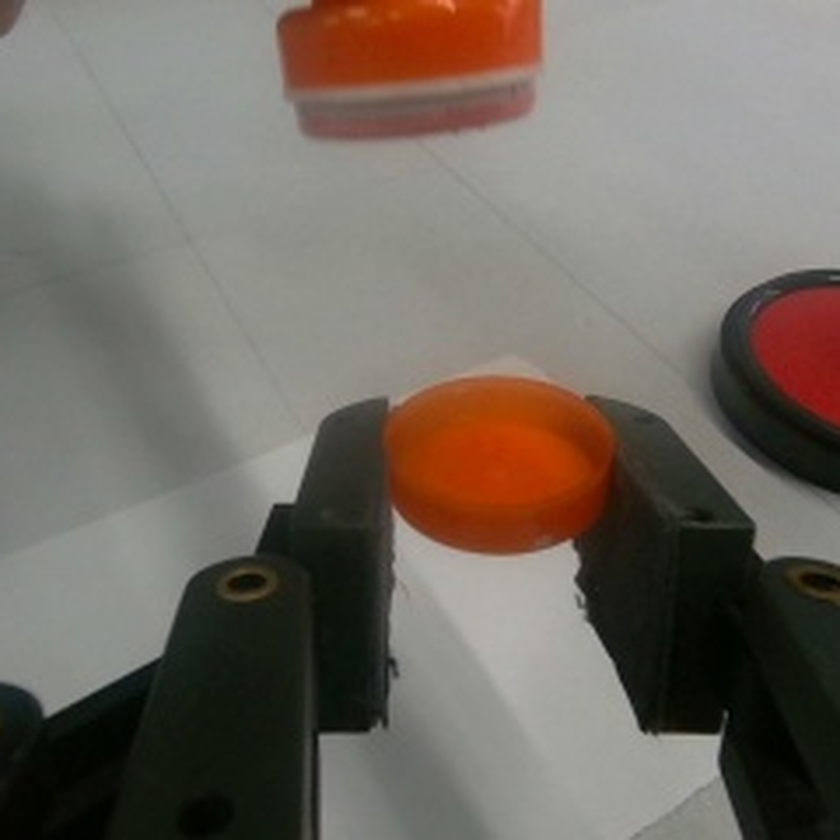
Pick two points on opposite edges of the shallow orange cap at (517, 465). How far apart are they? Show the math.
Real size ≈ 2.2 cm
Endpoints: (390, 465), (610, 465)
Size in pixels = 610 - 390 = 220 px
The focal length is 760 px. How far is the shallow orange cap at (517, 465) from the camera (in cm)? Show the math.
Distance = focal length × real size / size in pixels = 760 × 2.2 / 220 = 7.6 cm
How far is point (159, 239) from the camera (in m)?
0.237
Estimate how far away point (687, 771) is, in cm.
12.7
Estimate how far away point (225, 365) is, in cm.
19.7
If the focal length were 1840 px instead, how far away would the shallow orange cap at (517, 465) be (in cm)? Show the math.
Distance = focal length × real size / size in pixels = 1840 × 2.2 / 220 = 18.4 cm
